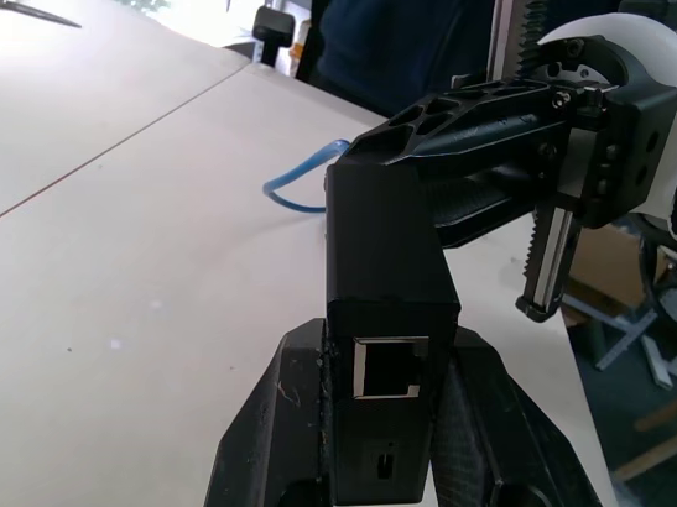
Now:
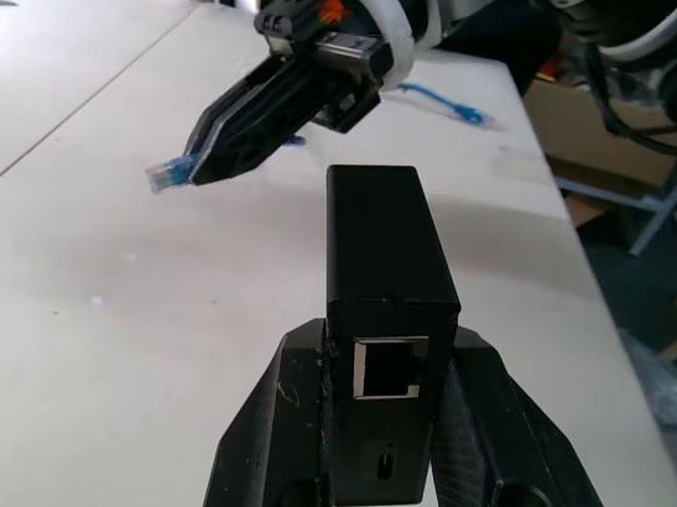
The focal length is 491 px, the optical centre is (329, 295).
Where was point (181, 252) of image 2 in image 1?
[206, 309]
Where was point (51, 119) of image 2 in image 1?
[96, 145]
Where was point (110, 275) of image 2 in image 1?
[133, 319]
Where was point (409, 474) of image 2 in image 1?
on the gripper
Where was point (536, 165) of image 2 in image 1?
hidden
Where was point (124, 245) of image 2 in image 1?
[151, 290]
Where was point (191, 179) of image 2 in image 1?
moved
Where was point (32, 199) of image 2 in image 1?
[67, 224]
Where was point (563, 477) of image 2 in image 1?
on the gripper
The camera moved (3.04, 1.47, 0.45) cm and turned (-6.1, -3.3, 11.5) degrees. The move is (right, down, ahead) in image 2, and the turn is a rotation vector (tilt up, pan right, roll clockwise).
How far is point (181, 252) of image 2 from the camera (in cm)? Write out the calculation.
In image 1: (206, 309)
Lens distortion: small
Without the rotation = (206, 309) rotated by (6.1, 3.3, -11.5) degrees = (235, 278)
Disparity in x = 235 − 181 = 54 px
Pixels from centre = 235 − 329 = -94 px
Depth = (focal length × move right − pixels from centre × move ahead) / disparity = (491 × 3.04 − (-94) × 0.45) / 54 = (1492.64 − (-42.3)) / 54 = 1534.94 / 54 = 28.4 cm
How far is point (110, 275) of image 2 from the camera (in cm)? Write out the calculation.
In image 1: (133, 319)
Lens distortion: small
Without the rotation = (133, 319) rotated by (6.1, 3.3, -11.5) degrees = (169, 302)
Disparity in x = 169 − 110 = 59 px
Pixels from centre = 169 − 329 = -160 px
Depth = (focal length × move right − pixels from centre × move ahead) / disparity = (491 × 3.04 − (-160) × 0.45) / 59 = (1492.64 − (-72)) / 59 = 1564.64 / 59 = 26.5 cm
